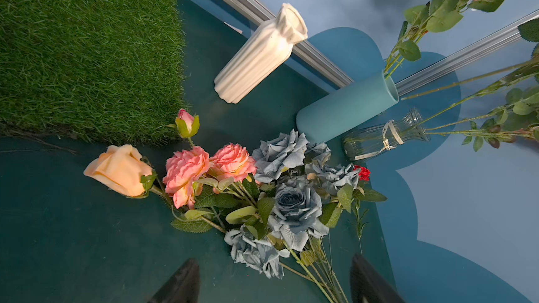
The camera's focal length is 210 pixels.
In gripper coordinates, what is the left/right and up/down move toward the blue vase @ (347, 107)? 0.149 m right and 0.049 m down
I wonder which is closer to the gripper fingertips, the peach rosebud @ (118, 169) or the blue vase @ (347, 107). peach rosebud
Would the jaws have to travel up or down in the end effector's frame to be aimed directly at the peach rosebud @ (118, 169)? down
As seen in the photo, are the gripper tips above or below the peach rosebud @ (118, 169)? below
